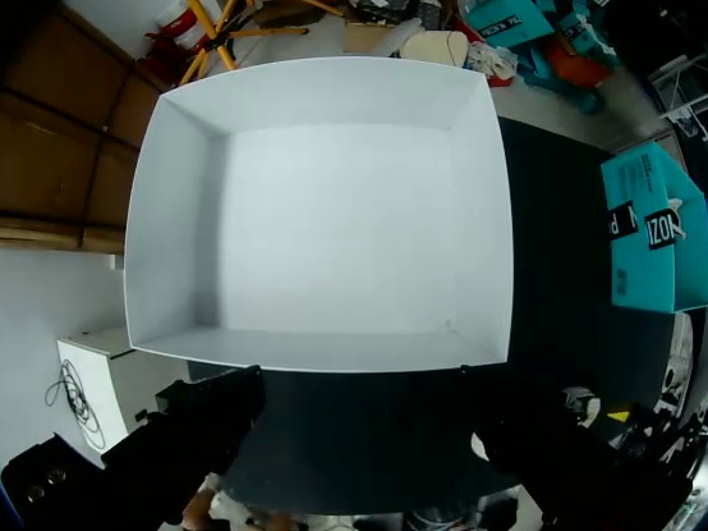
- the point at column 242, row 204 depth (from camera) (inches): 13.7
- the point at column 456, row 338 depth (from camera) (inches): 11.7
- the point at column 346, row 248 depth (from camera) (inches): 13.5
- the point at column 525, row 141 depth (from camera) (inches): 13.7
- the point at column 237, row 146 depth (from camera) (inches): 13.8
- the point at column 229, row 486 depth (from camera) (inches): 13.2
